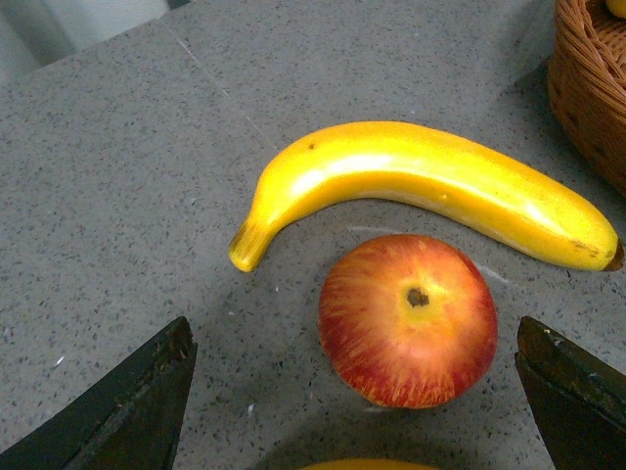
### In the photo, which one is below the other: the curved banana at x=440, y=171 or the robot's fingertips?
The robot's fingertips.

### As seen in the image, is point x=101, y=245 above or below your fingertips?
Above.

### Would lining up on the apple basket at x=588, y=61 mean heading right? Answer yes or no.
yes

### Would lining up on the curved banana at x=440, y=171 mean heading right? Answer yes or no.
yes

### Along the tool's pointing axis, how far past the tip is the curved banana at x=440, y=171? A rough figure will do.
About 11 centimeters.

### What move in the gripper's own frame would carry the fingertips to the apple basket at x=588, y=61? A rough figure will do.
Right 13 centimeters, up 5 centimeters, forward 13 centimeters.

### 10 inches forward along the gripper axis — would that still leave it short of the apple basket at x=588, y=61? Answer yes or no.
no

